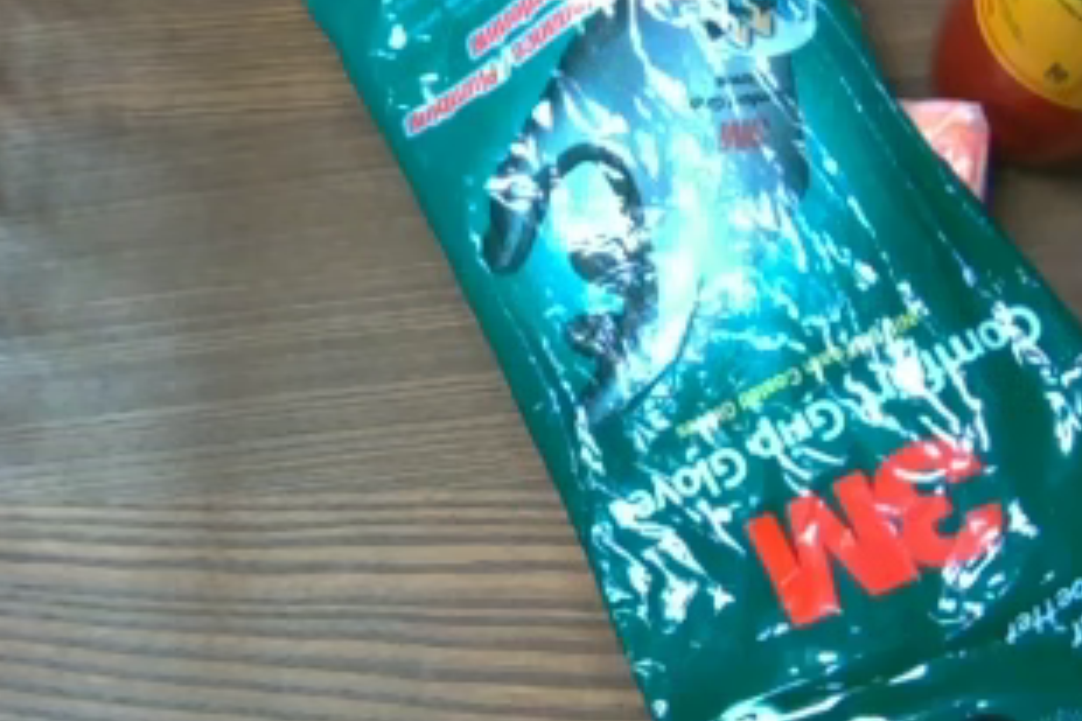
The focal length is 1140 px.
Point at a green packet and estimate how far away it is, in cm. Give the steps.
Pixel: (908, 547)
Edges: (569, 512), (998, 234)
Apparent size = √((998 - 569)² + (512 - 234)²) = 511 px
Real size ≈ 12.6 cm
Depth = focal length × real size / apparent size = 1140 × 12.6 / 511 = 28.1 cm
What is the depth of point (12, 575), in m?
0.345
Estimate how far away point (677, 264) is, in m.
0.298
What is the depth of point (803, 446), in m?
0.283
